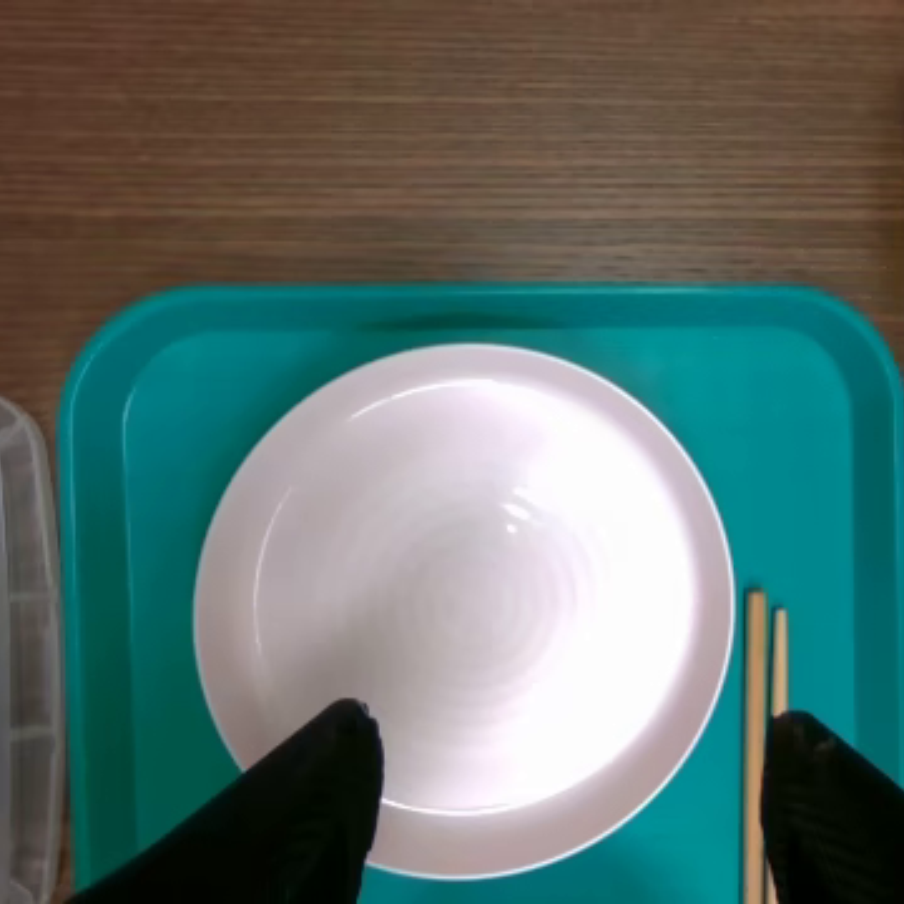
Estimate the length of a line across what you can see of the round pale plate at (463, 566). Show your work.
Physical span ≈ 18.3 cm
Edge pixels: (258, 447), (678, 762)
Apparent span = √((678 − 258)² + (762 − 447)²) = 525 px
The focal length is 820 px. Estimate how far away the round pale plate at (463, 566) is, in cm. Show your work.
Depth = focal length × physical span / apparent span = 820 × 18.3 / 525 = 28.6 cm
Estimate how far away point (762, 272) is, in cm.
32.0
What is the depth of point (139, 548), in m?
0.284
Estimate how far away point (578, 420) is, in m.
0.296
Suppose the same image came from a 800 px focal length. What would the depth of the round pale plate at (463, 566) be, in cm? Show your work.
Depth = focal length × physical span / apparent span = 800 × 18.3 / 525 = 27.9 cm
